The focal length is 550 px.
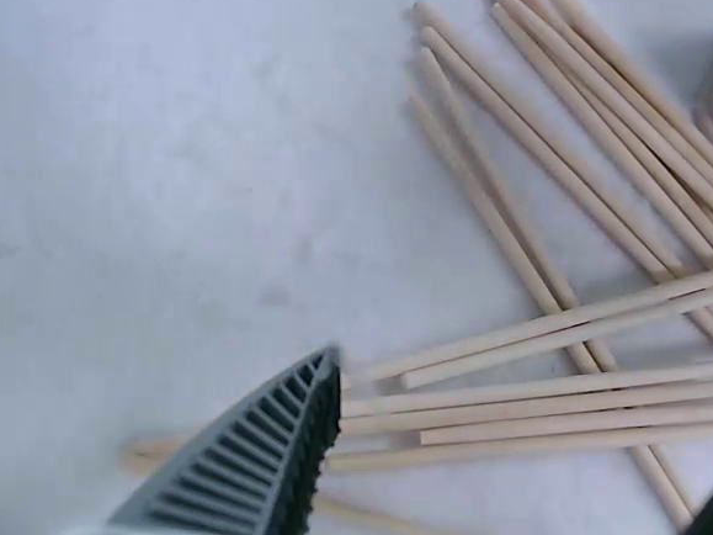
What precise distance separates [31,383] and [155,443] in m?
0.040

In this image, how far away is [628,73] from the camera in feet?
0.691

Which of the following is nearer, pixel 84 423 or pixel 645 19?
pixel 84 423

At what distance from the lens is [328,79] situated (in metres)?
0.198

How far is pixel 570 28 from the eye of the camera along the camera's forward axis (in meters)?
0.213

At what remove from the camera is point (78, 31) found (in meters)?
0.190

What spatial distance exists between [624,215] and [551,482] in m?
0.097

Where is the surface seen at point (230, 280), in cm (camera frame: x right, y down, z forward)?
(-4.0, 0.4, 17.9)

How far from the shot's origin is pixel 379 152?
0.195m

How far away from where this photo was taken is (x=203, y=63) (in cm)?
19.3

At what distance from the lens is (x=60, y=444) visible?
0.536 feet

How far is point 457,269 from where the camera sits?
0.623 feet

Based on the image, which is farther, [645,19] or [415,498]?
[645,19]

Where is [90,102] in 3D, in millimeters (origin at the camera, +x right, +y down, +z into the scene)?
(-87, -54, 185)

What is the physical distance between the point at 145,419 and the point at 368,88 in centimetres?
13.2

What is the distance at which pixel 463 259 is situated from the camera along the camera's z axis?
0.191 meters

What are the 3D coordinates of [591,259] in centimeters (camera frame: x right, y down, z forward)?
(8.4, -0.3, 19.7)

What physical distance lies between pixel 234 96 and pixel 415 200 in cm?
7.2

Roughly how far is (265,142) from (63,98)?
66 millimetres

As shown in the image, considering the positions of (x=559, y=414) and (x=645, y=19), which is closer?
(x=559, y=414)

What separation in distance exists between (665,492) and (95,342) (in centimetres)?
18.8
